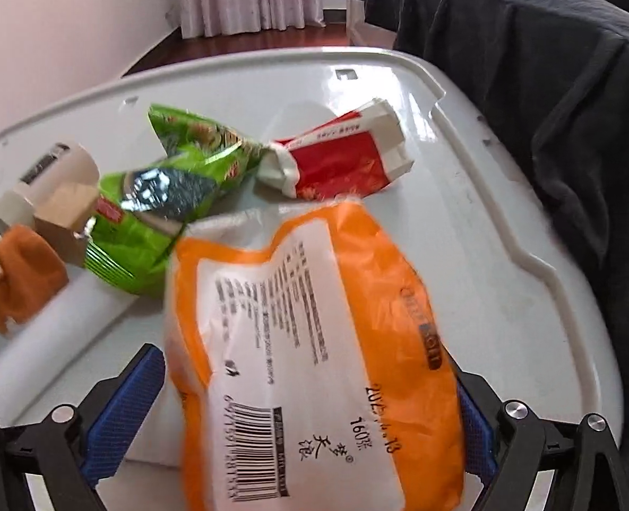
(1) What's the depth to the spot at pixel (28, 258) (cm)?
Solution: 11.0 cm
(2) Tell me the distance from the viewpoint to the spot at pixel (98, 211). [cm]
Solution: 10.8 cm
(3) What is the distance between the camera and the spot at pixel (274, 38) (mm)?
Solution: 1488 mm
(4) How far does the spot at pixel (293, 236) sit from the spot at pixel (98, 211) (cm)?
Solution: 7.9 cm
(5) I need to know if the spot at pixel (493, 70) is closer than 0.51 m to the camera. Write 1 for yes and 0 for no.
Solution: 1
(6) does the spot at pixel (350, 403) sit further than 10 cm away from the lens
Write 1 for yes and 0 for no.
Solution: 0
